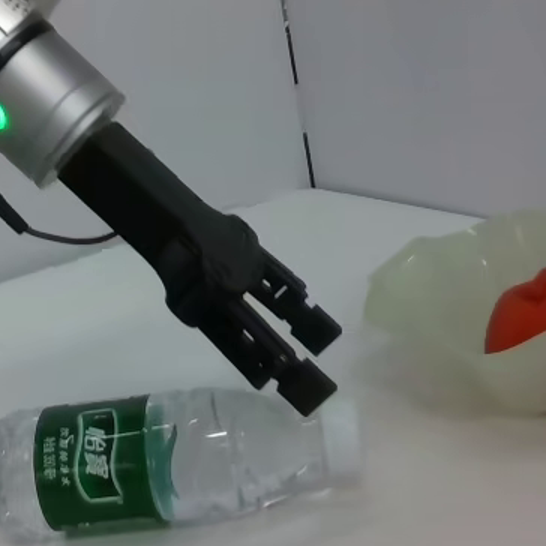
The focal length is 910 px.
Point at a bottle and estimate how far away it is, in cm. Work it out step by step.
Position in the image: (201, 455)
Edge pixels: (163, 394), (177, 524)
Size in the image = √((177 - 163)² + (524 - 394)²) = 131 px
Actual size ≈ 5.8 cm
Distance = focal length × actual size / size in the image = 910 × 5.8 / 131 = 40.3 cm
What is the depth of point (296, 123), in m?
1.007
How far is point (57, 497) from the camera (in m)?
0.405
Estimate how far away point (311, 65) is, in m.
0.957
